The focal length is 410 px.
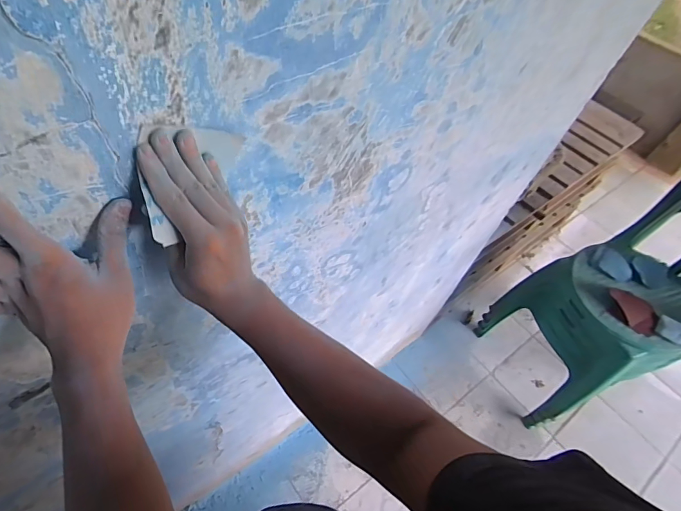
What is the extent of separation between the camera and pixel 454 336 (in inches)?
72.30

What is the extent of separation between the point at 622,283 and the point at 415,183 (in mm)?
1079

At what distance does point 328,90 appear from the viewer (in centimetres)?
38.7

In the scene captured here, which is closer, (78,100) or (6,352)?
(78,100)

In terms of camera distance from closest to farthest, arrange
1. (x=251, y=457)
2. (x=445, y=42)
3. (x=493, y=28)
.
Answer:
(x=445, y=42), (x=493, y=28), (x=251, y=457)

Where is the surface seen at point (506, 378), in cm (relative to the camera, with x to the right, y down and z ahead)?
(68.0, 50.9, 177.5)

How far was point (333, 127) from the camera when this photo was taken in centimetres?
43.1

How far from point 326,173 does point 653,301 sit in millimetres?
1342

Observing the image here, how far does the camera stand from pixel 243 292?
0.370 meters

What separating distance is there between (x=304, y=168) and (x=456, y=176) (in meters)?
0.398

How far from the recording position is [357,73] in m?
0.397

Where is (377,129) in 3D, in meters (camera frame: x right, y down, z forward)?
(0.041, -0.150, 0.490)

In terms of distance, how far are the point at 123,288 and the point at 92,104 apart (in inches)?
5.57

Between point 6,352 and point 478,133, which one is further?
point 478,133

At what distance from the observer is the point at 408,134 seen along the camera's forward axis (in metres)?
0.547

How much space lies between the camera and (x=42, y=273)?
0.901 feet

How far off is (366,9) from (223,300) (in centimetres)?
28.3

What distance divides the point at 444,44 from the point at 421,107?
7.8 centimetres

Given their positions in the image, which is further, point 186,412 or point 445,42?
point 186,412

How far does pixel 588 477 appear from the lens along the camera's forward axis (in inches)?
13.60

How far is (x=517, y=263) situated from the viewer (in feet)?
7.153

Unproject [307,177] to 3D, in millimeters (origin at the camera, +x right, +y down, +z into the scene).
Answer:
(-39, -88, 463)

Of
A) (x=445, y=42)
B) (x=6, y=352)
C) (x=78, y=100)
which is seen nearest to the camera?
(x=78, y=100)
